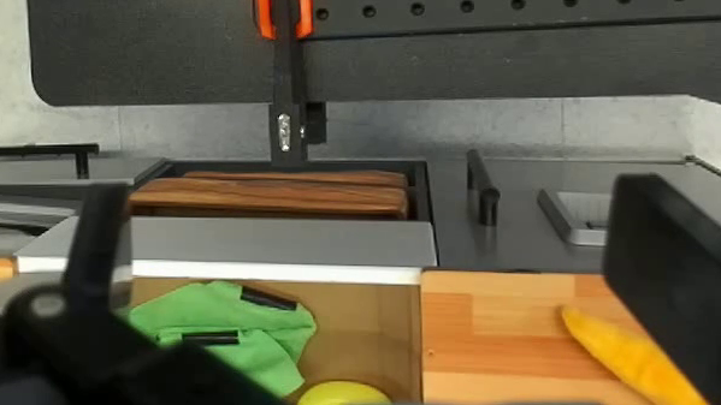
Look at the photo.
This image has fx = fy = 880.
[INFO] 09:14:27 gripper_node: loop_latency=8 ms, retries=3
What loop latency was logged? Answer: The logged loop latency was 8 ms.
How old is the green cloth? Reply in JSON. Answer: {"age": null, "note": "can't tell from the photo"}
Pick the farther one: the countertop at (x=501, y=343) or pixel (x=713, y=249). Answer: The countertop at (x=501, y=343).
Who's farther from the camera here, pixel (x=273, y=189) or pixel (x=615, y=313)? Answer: Pixel (x=273, y=189).
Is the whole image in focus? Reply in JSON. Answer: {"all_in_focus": false, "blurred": "the dark parts close to the camera"}
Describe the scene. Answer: A wrist or gripper camera looks over what seems to be a toy kitchen, with dark gripper parts blurred at the edges. A green cloth and part of a yellow-green object lie in an open drawer or compartment, and a yellow, banana-like object rests on a wooden surface to the right. Behind them are grey panels with black handles and a dark recess holding brown wood-look pieces.
